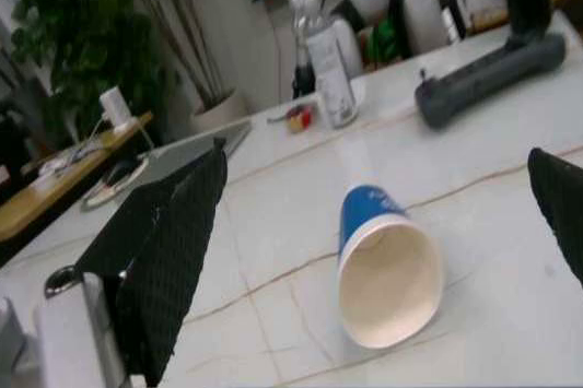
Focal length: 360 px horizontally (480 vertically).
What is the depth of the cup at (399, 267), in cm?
30.1
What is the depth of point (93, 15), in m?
2.441
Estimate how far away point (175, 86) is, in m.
3.046
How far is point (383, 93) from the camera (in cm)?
71.0
